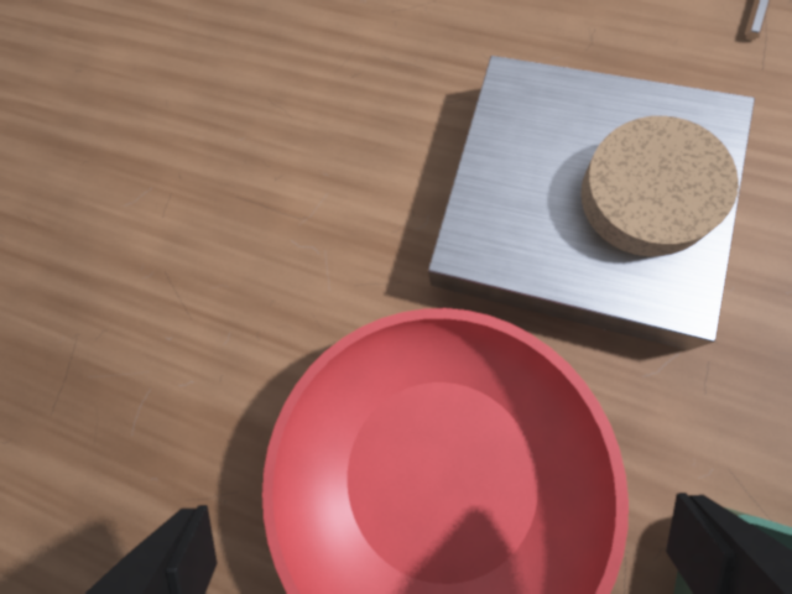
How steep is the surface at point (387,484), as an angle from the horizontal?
0°.

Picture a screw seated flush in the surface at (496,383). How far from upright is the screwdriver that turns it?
33°.

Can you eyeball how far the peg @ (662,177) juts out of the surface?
1.3 centimetres.

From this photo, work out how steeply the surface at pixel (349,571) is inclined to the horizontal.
36°.

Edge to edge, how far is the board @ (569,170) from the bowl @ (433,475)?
1.4 centimetres.

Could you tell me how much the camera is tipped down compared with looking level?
74°.

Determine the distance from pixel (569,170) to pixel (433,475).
11.8 centimetres.

